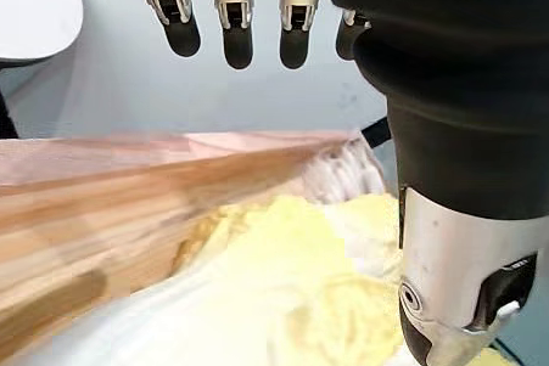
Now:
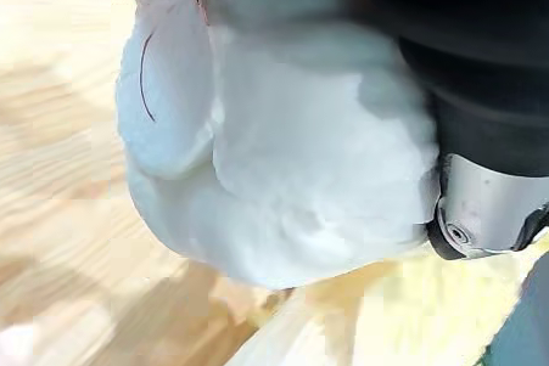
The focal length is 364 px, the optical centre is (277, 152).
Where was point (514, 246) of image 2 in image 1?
on the gripper
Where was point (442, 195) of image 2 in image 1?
moved
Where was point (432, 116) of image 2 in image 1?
moved
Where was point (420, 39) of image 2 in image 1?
on the gripper
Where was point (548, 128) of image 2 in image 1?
on the gripper
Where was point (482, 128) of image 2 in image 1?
on the gripper
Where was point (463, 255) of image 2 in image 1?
on the gripper
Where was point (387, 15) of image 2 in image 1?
on the gripper
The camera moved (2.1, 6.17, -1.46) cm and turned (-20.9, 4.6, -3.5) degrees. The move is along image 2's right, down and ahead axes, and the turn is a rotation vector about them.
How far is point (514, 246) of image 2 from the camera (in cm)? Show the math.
Same point in image 1: it moves with the camera, so can't triangulate
Depth by eye ≈ 8.5 cm
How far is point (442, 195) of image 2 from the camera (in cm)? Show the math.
Same point in image 1: it moved, so can't triangulate
Depth by eye ≈ 8.6 cm
